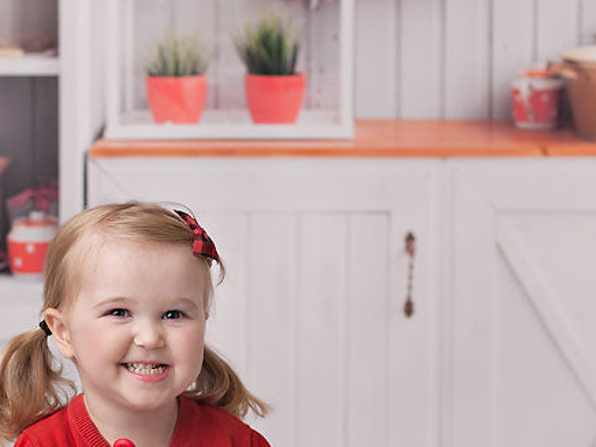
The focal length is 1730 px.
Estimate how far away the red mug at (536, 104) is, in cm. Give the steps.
Edge pixels: (536, 68), (536, 131)
Real span ≈ 12.4 cm
Apparent span = 131 - 68 = 63 px
Distance = focal length · real span / apparent span = 1730 · 12.4 / 63 = 340.5 cm
